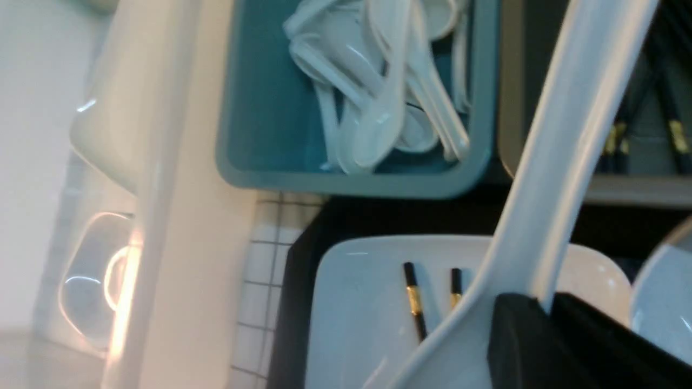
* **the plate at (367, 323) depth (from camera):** 15.6 inches
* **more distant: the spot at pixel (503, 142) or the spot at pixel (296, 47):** the spot at pixel (296, 47)
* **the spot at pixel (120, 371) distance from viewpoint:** 13.1 inches
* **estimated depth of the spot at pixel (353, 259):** 16.1 inches
